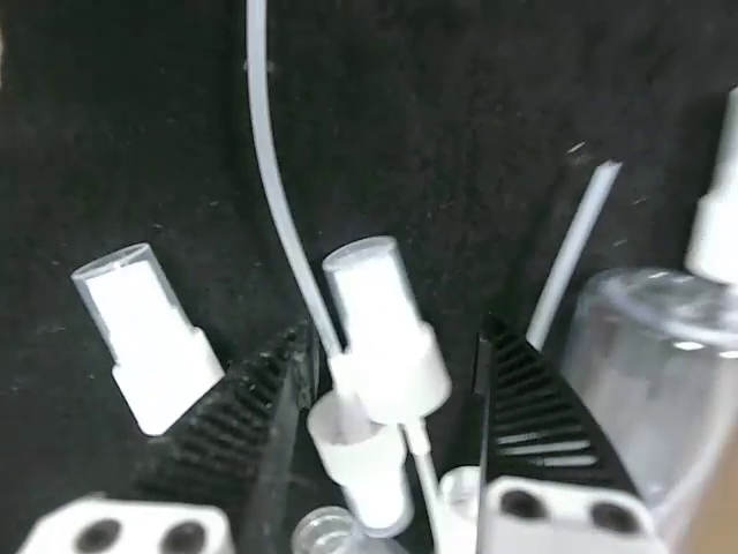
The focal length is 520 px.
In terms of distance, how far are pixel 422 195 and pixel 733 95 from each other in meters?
0.08

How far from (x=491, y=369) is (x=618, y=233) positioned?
0.177 feet

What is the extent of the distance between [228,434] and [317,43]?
0.08 metres

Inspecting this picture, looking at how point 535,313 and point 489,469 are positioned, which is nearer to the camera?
point 489,469

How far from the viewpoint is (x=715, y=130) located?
0.415 feet

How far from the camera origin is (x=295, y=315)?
5.50 inches

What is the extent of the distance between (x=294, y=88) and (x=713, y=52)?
95mm

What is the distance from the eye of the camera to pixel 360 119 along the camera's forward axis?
12.1 cm

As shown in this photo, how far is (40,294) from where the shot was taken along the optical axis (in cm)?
13.4

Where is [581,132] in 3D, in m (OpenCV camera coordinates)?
(0.052, -0.034, 0.125)

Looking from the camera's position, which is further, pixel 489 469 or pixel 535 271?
pixel 535 271

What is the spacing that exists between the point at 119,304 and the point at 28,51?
0.187 feet

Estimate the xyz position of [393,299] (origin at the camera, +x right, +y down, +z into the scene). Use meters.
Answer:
(0.008, 0.006, 0.131)

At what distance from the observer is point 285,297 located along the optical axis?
5.41 inches

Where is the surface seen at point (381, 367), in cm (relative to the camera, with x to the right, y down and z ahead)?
(0.5, 2.3, 13.1)

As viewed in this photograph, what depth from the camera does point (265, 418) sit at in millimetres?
102

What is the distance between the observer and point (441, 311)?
5.57 inches

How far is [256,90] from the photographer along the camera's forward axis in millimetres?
115

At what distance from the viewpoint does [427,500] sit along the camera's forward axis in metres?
0.16
